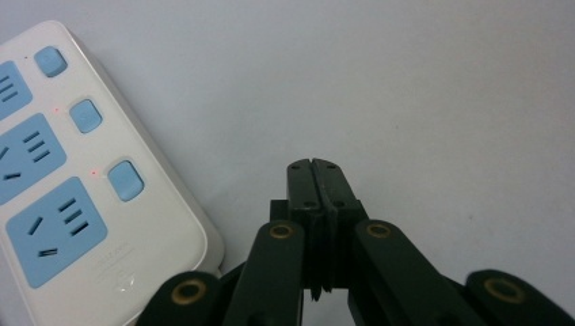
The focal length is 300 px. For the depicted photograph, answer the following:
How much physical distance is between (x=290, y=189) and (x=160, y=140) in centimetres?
10.8

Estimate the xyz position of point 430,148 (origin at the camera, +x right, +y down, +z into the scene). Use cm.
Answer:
(7.6, -0.8, 15.5)

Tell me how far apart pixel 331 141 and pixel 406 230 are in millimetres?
58

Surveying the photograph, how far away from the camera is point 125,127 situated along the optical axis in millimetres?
137

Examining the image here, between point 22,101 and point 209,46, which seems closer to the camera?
point 22,101

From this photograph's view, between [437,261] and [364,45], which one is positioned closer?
[437,261]

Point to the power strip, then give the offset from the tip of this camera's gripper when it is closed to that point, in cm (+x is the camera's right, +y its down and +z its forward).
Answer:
[75, 184], offset (-10.2, 0.2, 1.4)

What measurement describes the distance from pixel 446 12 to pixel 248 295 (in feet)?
0.69

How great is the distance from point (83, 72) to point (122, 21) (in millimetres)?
72

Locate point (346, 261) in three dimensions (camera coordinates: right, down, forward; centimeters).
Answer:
(1.6, 2.6, 7.8)

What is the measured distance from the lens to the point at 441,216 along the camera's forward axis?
5.64 inches

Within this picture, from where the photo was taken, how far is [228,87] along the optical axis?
17.5 centimetres

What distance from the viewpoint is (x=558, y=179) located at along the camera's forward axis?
0.480ft

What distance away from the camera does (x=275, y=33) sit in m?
0.19

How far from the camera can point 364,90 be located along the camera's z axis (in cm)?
16.9

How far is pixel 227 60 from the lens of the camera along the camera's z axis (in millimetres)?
182

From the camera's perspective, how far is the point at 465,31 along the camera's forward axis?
0.18 m
